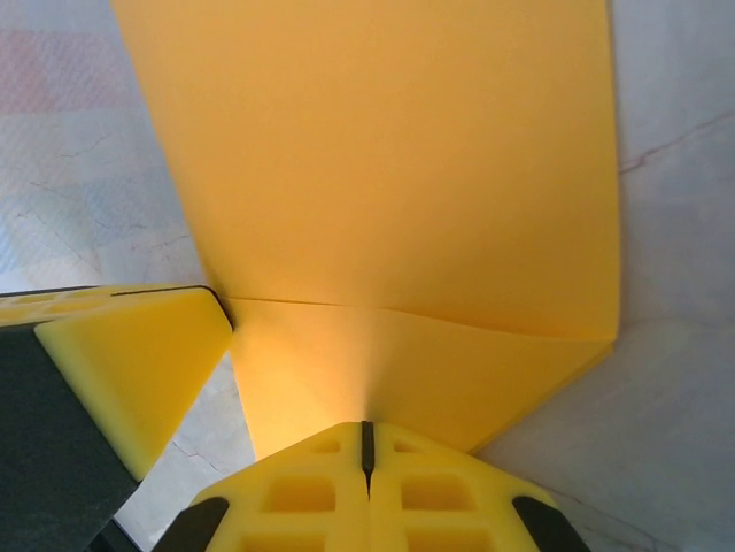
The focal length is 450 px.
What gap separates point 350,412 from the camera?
0.316 feet

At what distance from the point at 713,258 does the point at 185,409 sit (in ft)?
0.309

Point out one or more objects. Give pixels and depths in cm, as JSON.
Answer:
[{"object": "paper", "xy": [379, 161], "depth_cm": 7.0}]

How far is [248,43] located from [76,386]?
0.068m

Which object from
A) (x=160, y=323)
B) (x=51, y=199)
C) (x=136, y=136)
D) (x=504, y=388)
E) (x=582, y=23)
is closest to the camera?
(x=582, y=23)

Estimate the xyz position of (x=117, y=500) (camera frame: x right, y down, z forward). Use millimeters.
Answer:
(-46, 42, 85)

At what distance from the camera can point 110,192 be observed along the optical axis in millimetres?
137

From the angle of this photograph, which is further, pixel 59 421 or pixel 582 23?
pixel 59 421

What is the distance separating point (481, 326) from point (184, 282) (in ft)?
0.292

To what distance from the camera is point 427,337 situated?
75mm

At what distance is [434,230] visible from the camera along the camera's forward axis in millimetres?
68

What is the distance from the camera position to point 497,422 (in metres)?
0.072

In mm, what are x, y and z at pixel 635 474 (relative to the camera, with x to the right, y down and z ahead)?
(37, 27, 61)

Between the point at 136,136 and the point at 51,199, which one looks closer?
the point at 136,136

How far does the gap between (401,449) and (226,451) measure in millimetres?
91

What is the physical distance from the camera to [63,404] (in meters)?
0.079

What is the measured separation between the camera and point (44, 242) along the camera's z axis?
198 mm

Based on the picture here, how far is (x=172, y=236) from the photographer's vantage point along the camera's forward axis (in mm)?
121
